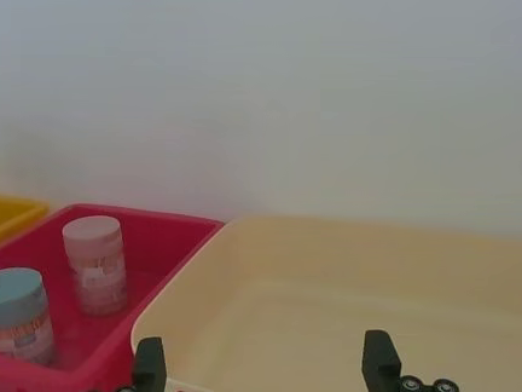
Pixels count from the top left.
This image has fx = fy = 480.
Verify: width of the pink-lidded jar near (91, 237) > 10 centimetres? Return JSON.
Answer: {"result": false}
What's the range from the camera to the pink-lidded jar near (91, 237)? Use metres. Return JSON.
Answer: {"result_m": 0.402}
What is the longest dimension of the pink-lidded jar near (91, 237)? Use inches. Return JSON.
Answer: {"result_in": 3.5}
